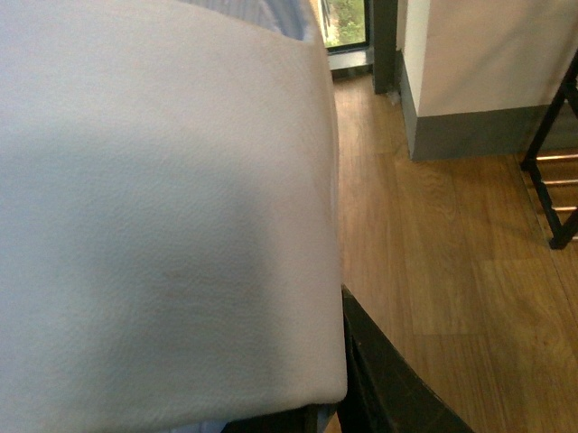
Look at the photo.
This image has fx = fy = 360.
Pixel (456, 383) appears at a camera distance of 50.1 cm.
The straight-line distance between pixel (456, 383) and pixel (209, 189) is 55.8 cm.
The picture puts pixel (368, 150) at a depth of 78.2 cm.
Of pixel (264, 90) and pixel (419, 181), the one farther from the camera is pixel (419, 181).
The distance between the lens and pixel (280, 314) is 6.4 cm.
